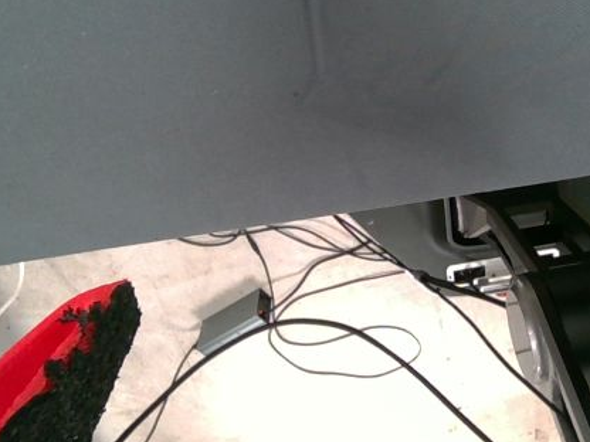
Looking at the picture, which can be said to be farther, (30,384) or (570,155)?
(570,155)

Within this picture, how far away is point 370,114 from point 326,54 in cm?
3.3

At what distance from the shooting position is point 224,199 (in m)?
0.266

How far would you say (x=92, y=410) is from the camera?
0.281 feet

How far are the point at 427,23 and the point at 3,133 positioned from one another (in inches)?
7.30

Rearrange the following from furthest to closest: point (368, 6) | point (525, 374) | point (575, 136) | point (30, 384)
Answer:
point (525, 374) > point (575, 136) > point (368, 6) > point (30, 384)

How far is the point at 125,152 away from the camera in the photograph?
0.253 meters

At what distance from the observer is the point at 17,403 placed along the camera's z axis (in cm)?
7.3

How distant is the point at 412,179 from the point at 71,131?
152 millimetres

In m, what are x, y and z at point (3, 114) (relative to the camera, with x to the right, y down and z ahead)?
(-0.122, -0.045, 0.244)

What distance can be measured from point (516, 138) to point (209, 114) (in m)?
0.138

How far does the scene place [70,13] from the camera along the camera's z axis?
21.6 cm

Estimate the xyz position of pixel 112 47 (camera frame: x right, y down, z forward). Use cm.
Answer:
(-7.2, -6.9, 22.4)

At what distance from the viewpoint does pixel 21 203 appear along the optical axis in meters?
0.271

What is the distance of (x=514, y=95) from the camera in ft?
0.755

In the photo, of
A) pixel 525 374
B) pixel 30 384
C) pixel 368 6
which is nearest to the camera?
pixel 30 384

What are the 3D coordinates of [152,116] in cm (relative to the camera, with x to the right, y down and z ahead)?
(-6.0, -4.5, 24.2)

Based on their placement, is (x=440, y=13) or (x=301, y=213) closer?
(x=440, y=13)

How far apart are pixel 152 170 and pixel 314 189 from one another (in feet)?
0.241

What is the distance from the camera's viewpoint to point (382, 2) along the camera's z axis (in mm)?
209

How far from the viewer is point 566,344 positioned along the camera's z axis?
451 millimetres

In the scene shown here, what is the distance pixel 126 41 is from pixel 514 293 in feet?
1.509

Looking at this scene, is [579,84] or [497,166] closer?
[579,84]
